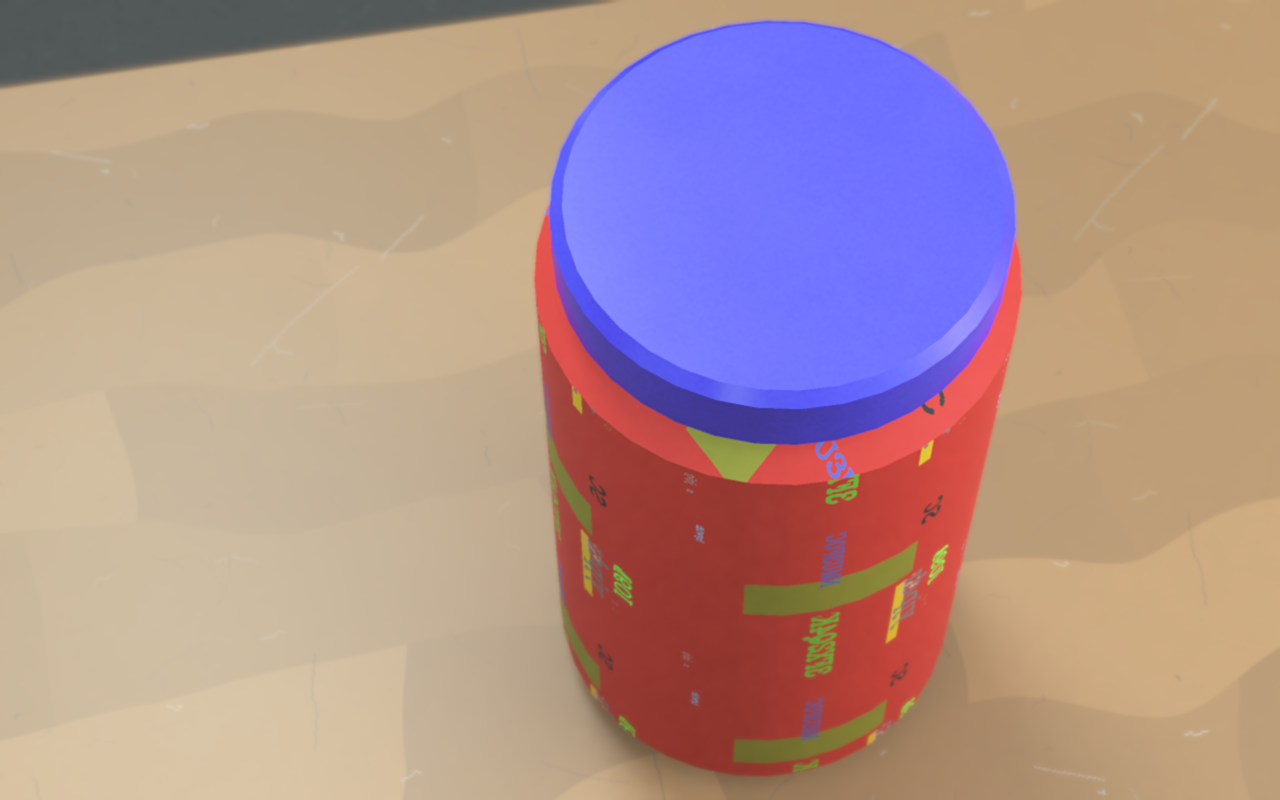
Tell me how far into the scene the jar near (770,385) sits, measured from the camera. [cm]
37.5 cm.
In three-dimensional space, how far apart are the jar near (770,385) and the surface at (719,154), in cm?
4.2 cm.
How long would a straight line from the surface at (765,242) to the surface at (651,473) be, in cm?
4.1 cm.
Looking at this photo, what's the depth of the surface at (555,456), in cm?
43.7 cm.
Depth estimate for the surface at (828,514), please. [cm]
40.0 cm.
